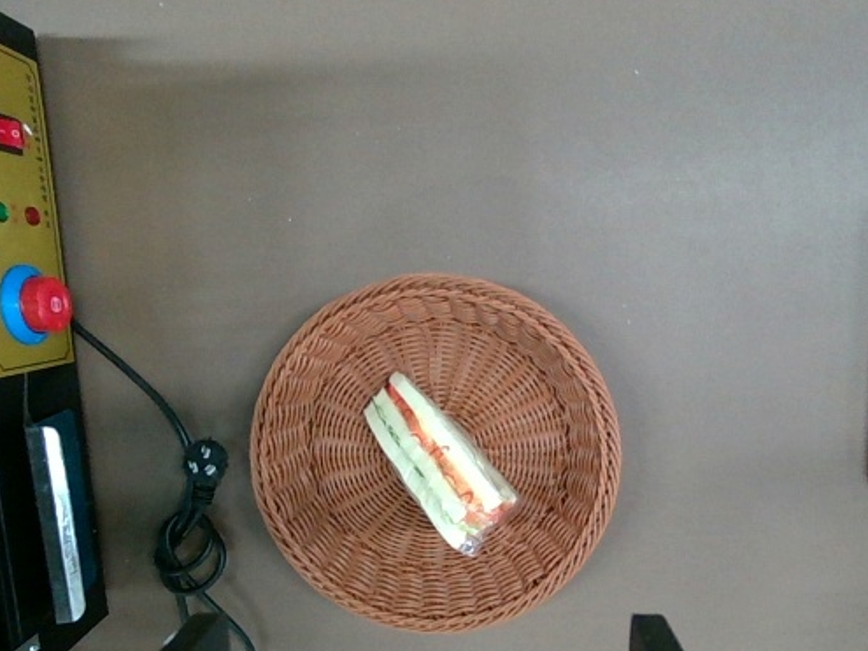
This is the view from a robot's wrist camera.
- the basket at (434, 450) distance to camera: 50.0 centimeters
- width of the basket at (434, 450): 28.9 centimeters
